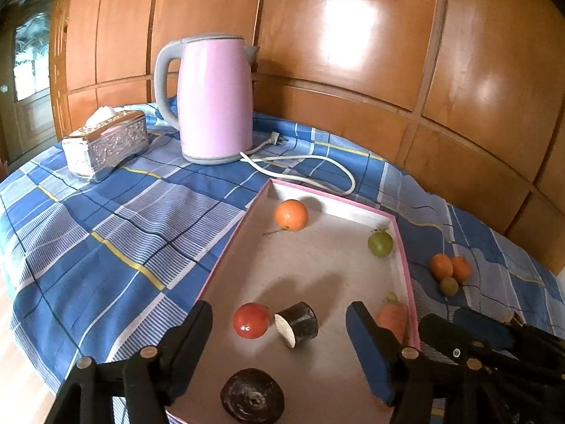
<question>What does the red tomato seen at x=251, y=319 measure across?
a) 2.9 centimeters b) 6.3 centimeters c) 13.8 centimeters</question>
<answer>a</answer>
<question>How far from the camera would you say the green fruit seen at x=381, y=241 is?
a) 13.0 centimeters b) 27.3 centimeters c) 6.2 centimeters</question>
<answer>b</answer>
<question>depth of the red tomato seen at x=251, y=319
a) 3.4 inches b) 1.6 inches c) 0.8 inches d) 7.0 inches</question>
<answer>d</answer>
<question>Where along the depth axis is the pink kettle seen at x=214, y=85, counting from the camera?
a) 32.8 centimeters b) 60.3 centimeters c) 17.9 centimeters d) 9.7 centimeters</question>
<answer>a</answer>
